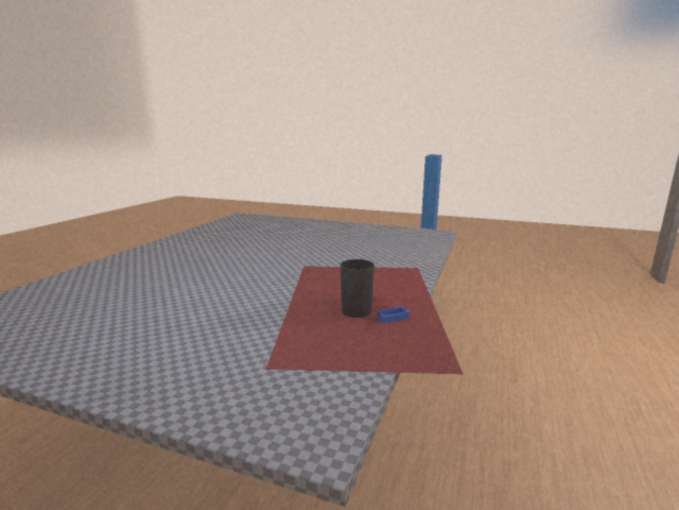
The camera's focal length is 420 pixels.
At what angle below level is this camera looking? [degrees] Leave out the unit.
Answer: 17
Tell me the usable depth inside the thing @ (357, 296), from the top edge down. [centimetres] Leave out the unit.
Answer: 13.1
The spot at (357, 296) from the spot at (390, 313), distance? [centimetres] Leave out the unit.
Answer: 10.7
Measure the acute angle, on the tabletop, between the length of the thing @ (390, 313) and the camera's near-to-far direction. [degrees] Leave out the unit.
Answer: 68
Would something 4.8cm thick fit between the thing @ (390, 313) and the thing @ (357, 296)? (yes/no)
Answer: no
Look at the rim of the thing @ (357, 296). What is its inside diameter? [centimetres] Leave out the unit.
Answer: 8.5
